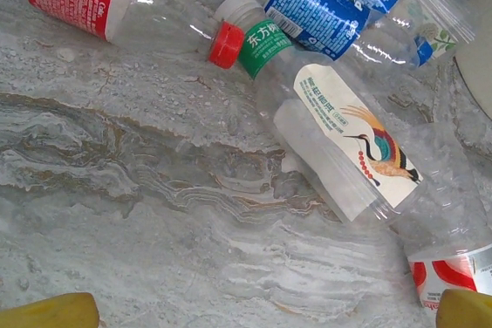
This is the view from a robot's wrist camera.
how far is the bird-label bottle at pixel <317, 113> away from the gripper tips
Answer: My estimate: 173 millimeters.
